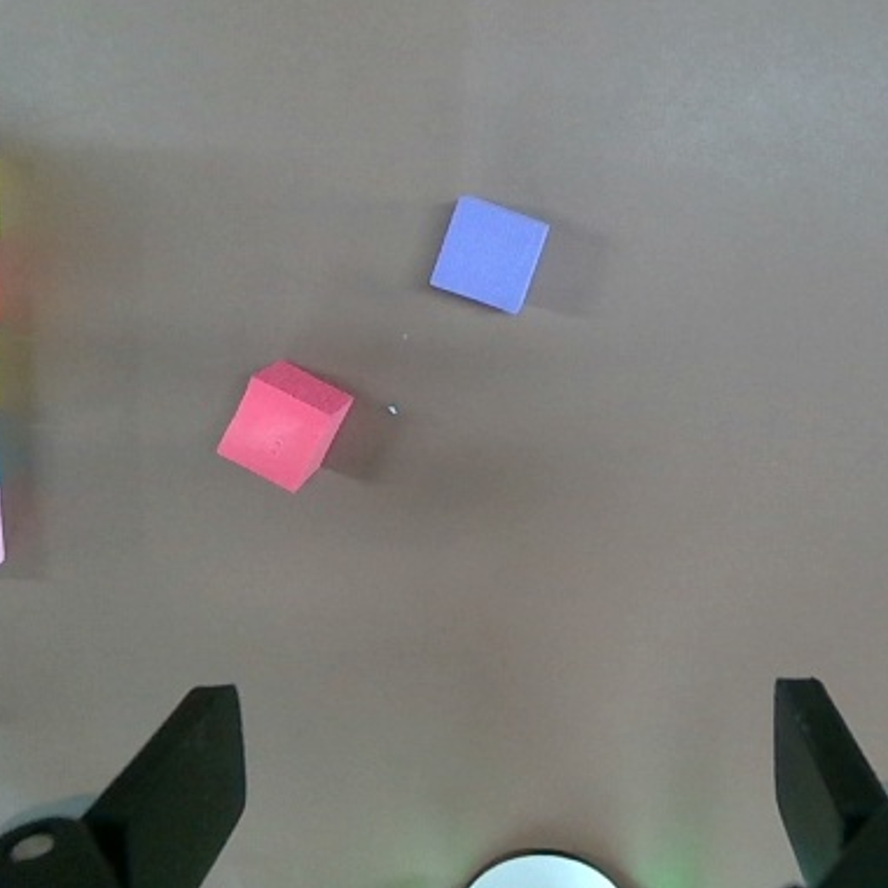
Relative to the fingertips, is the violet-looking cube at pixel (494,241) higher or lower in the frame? In the frame, the violet-looking cube at pixel (494,241) appears higher than the fingertips.
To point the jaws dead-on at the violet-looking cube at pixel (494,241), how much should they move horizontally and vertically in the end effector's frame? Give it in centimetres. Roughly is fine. It's 3cm to the left and 9cm up in the gripper's frame.
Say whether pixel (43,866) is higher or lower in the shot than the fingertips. Pixel (43,866) is lower in the shot.
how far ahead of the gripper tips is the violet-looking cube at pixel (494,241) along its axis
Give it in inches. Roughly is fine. About 17in along the axis.
